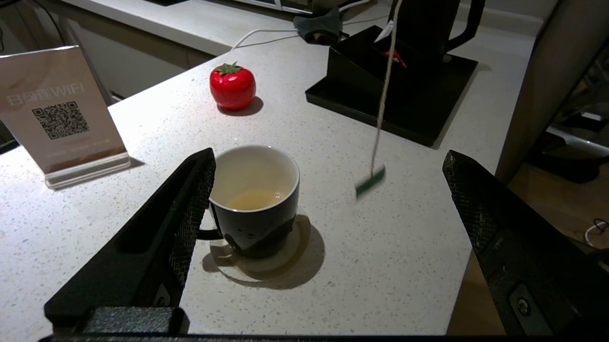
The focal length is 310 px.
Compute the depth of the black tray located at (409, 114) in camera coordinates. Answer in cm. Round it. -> 54cm
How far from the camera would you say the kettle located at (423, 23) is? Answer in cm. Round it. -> 59cm
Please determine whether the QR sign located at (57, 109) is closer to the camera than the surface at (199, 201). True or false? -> false
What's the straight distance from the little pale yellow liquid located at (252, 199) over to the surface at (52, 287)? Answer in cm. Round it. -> 22cm
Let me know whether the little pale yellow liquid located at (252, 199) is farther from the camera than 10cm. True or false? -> true
